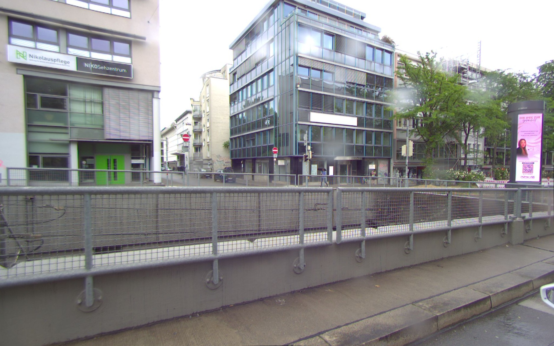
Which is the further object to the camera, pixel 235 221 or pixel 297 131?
pixel 297 131

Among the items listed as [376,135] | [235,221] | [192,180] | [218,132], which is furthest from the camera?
[218,132]

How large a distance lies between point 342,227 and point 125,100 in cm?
1685

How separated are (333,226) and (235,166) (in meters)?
30.5

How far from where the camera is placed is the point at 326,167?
1188 inches

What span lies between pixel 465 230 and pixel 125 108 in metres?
21.3

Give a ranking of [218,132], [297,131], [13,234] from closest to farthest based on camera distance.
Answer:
[13,234]
[297,131]
[218,132]

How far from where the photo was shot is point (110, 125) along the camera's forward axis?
64.4 ft

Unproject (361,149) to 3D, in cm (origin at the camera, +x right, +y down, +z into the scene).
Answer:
(933, -276, 3224)

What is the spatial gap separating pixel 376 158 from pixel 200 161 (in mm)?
40322

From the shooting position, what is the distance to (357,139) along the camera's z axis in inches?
1289

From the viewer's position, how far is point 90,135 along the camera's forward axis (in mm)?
19189

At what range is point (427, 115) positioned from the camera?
29.1m

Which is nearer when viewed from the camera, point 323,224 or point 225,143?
point 323,224

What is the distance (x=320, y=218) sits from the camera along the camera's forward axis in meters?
13.6

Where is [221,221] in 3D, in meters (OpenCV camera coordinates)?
(-2.25, 1.75, 11.09)

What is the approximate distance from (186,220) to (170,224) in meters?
0.57

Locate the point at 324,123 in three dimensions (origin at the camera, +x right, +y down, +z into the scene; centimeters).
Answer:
(461, -506, 2894)

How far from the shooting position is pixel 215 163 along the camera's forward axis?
53.6 m

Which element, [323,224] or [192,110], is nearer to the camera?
[323,224]

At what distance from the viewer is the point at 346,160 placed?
31319mm

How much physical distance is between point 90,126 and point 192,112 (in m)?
40.8

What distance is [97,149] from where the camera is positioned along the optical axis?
20460 mm
